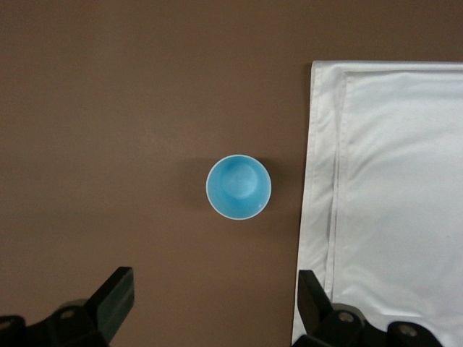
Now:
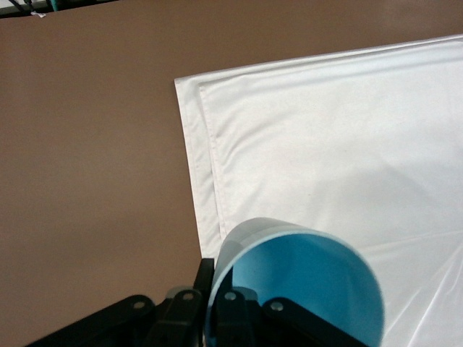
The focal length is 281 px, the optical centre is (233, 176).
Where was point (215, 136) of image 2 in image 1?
[347, 143]
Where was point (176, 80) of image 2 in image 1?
[316, 63]
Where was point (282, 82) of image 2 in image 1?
[446, 91]
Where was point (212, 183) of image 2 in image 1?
[330, 199]
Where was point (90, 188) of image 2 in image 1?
[175, 177]
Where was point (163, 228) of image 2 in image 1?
[256, 244]
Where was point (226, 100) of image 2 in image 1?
[371, 100]
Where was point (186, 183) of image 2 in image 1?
[297, 193]
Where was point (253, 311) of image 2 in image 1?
on the gripper
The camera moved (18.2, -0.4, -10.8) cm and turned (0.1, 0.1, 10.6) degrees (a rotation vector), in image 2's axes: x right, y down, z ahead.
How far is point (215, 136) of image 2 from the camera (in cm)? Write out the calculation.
Match in image 1: (347, 143)
Lens distortion: small
With the camera's turn undone = (347, 143) rotated by (-0.1, -0.1, -10.6) degrees = (338, 123)
Disparity in x = 338 - 215 = 123 px
Pixels from centre = 338 - 233 = 105 px
Depth = (focal length * move right - pixels from centre * move ahead) / disparity = (281 * 18.2 - 105 * (-10.8)) / 123 = (5114.2 - (-1134)) / 123 = 6248.2 / 123 = 50.8 cm
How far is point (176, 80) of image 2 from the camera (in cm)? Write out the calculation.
Match in image 1: (316, 63)
Lens distortion: small
With the camera's turn undone = (316, 63) rotated by (-0.1, -0.1, -10.6) degrees = (293, 50)
Disparity in x = 293 - 176 = 117 px
Pixels from centre = 293 - 233 = 60 px
Depth = (focal length * move right - pixels from centre * move ahead) / disparity = (281 * 18.2 - 60 * (-10.8)) / 117 = (5114.2 - (-648)) / 117 = 5762.2 / 117 = 49.2 cm
